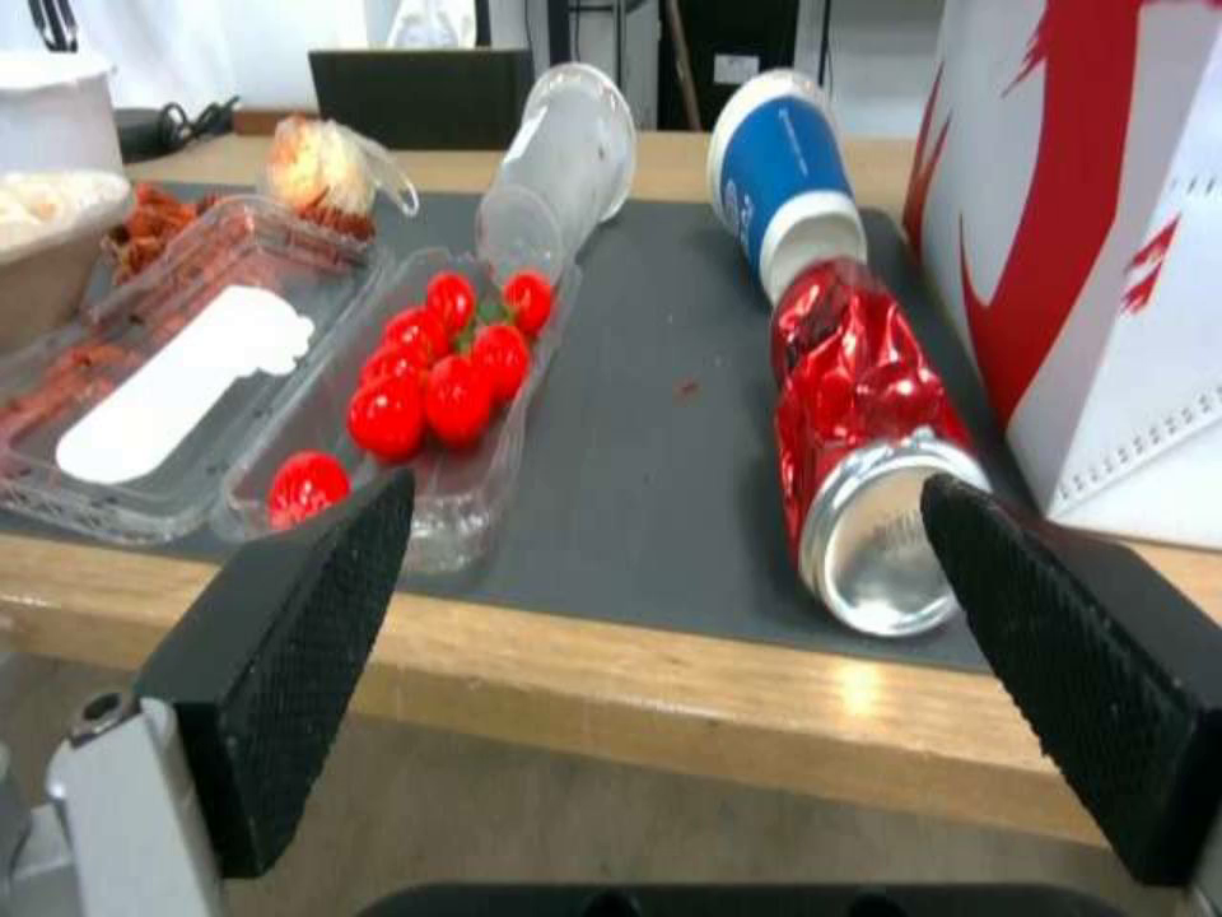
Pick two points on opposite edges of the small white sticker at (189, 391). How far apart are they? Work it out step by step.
Physical span: about 12.1 cm
Endpoints: (90, 481), (288, 303)
Span in pixels = sqrt((288 - 90)^2 + (481 - 303)^2) = 266 px
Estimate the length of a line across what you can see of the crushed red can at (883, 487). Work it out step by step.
Physical span: about 13.0 cm
Endpoints: (858, 263), (901, 635)
Span in pixels = sqrt((901 - 858)^2 + (635 - 263)^2) = 374 px
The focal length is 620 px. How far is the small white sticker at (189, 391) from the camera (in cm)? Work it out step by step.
Distance from the camera = focal length * physical span / span in pixels = 620 * 12.1 / 266 = 28.2 cm
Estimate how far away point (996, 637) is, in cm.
10.1
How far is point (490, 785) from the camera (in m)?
1.029
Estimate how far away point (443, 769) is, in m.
1.045
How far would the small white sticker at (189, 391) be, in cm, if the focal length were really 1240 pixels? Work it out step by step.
Distance from the camera = focal length * physical span / span in pixels = 1240 * 12.1 / 266 = 56.4 cm
